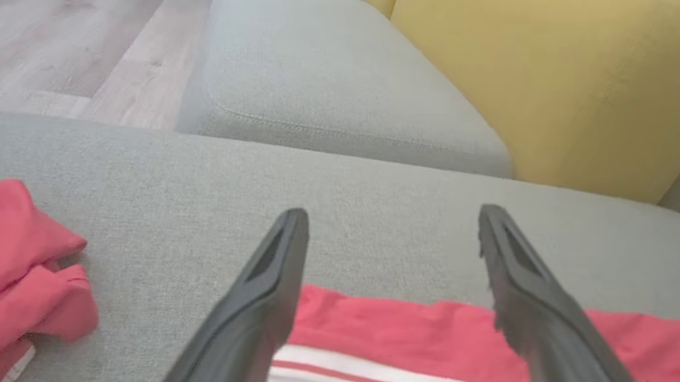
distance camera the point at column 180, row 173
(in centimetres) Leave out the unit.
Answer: 40.6
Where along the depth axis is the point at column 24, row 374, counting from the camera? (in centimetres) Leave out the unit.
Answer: 23.3
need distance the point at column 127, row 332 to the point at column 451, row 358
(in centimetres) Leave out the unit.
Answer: 19.2
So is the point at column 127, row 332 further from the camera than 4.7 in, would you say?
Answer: yes
